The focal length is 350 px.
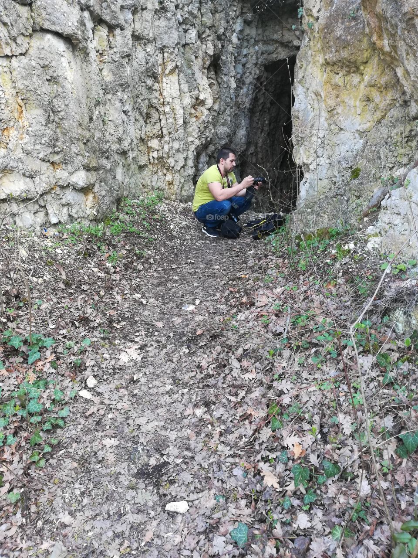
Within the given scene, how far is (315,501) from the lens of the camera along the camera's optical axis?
2.29m

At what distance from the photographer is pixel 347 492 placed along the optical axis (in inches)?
88.9

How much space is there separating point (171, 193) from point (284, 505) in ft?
24.3

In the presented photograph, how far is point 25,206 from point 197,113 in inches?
222

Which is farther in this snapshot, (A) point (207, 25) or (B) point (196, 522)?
(A) point (207, 25)

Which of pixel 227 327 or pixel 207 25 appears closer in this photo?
pixel 227 327

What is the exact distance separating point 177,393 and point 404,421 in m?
1.93

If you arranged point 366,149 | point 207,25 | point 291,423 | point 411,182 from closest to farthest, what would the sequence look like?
point 291,423
point 411,182
point 366,149
point 207,25

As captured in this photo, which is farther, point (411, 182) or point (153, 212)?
point (153, 212)

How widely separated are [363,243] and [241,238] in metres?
3.27

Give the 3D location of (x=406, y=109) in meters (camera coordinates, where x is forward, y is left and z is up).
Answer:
(4.27, -2.43, 2.09)

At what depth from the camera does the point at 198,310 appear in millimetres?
4598

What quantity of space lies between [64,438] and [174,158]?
23.4 ft

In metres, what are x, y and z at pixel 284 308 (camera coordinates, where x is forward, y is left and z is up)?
(3.91, -0.86, -0.33)

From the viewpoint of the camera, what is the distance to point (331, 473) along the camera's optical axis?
2359mm

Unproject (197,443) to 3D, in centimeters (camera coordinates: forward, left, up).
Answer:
(289, 9, -137)

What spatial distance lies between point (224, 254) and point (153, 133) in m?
3.84

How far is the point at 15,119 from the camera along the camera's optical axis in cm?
498

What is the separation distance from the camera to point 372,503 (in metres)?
2.16

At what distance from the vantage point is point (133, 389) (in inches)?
137

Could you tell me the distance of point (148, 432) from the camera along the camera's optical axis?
3.05 meters

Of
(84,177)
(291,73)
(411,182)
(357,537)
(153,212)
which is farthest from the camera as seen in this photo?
(291,73)

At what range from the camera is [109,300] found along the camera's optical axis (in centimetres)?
467
